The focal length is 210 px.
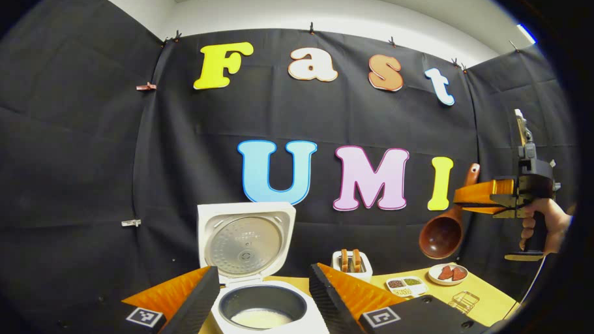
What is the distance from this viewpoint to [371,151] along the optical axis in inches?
34.83

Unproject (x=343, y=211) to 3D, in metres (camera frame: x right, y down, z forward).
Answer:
(0.205, 0.210, 0.861)

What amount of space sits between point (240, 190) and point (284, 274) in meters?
0.476

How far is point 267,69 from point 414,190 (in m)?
0.950

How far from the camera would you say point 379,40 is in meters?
0.938

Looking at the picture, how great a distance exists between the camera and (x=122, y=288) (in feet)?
1.735

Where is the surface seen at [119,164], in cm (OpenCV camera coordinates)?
(-74.8, -2.0, 65.3)

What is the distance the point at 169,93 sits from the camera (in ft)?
2.765

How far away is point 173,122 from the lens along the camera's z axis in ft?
2.728

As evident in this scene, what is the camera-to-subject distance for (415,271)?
0.747 meters

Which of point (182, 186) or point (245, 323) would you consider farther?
point (182, 186)

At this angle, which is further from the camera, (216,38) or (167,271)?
(216,38)

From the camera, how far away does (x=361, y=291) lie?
97 millimetres

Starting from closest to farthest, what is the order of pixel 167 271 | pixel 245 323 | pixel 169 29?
pixel 245 323, pixel 167 271, pixel 169 29

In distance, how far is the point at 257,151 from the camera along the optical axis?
862mm

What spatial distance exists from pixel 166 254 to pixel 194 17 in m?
1.633

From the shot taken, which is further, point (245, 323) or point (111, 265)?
point (111, 265)

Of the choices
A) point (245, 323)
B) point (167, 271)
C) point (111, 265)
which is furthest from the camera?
point (167, 271)

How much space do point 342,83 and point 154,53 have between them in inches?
40.30

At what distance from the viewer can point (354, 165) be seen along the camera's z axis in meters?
0.875

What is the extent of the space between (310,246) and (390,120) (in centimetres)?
74.2

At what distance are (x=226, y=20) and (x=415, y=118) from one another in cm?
122.9

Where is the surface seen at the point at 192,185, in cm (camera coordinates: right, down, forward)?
(-45.5, 9.3, 82.9)
